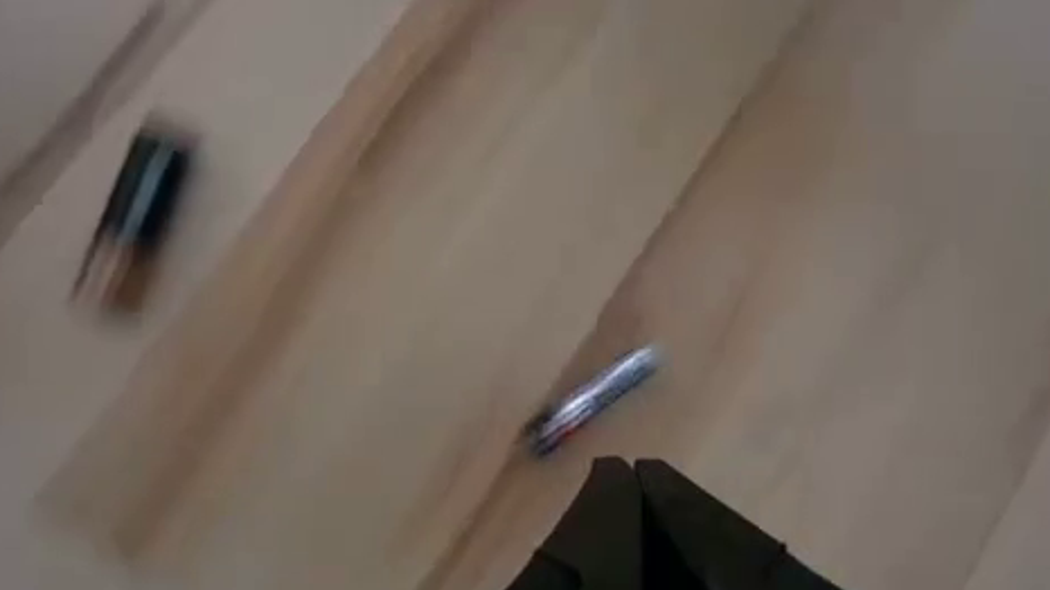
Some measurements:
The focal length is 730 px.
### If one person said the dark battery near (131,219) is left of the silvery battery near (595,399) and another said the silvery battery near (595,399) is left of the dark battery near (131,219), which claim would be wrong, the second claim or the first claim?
the second claim

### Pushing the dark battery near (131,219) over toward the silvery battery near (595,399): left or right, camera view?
right

